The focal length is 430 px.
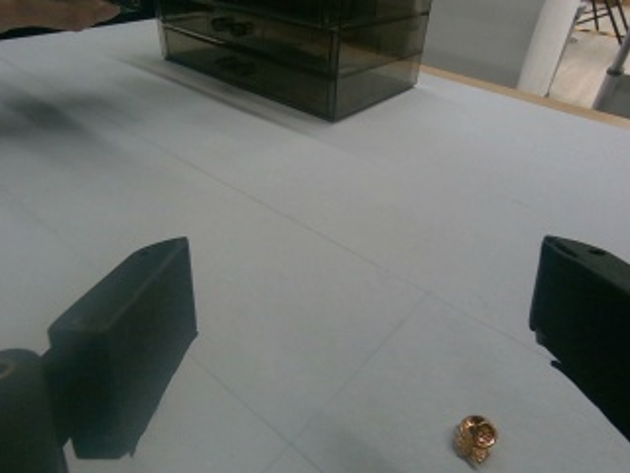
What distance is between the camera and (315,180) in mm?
272

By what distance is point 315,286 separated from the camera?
0.198 metres

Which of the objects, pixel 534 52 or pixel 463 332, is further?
pixel 534 52

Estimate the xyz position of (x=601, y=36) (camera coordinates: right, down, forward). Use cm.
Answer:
(243.2, -169.7, 354.5)

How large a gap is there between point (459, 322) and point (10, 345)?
0.590 feet

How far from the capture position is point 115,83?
15.37 inches

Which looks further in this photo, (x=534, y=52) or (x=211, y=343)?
(x=534, y=52)

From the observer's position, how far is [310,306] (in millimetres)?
188

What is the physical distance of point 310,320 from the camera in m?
0.182

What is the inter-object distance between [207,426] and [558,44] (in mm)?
2301

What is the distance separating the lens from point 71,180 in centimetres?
26.0

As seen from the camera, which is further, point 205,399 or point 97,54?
point 97,54

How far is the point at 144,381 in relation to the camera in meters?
0.073

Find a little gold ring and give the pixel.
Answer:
(477, 436)

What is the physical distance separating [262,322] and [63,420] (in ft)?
0.383

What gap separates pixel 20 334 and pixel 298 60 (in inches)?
10.30

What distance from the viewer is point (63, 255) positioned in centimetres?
20.7

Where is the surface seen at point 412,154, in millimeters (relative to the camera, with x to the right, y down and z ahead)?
(70, -59, 307)
